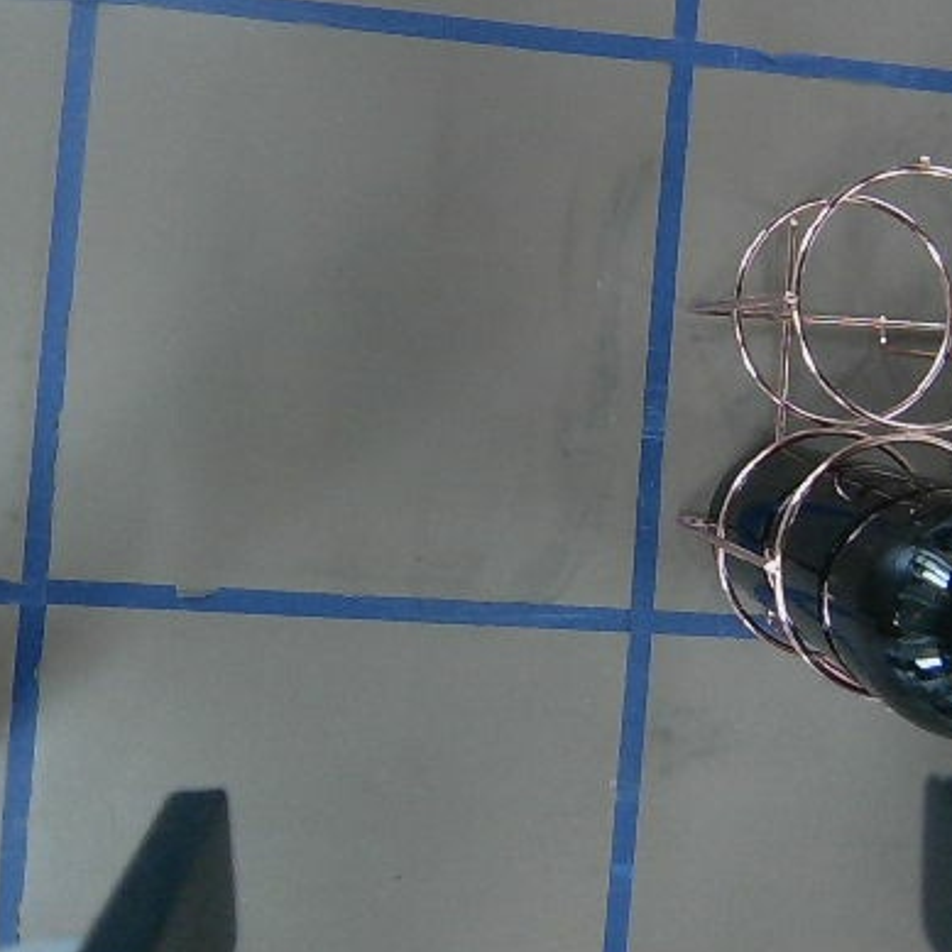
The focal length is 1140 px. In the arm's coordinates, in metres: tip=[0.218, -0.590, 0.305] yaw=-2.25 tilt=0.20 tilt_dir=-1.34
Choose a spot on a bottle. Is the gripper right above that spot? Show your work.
Bottle: at (945, 591)
Spot straight below the gripper: (428, 580)
Error right in the image ≈ 0.130 m
Error up in the image ≈ 0.010 m
Image right, in the arm's axes = (cos(yaw), sin(yaw)) = (cos(-2.25), sin(-2.25)) = (-0.628, -0.778)
Image up, in the arm's axes = (-sin(yaw), cos(yaw)) = (0.778, -0.628)
Move = error right × image right + error up × image up = 0.130 × (-0.628, -0.778) + 0.010 × (0.778, -0.628) = (-0.074, -0.107) m
Target = tip + move = (0.218, -0.590) + (-0.074, -0.107) = (0.144, -0.697) m
Length of the move = √((-0.074)² + (-0.107)²) = 0.130 m
Lined up (within 0.02 m)? 0.130 ≥ 0.02, so no
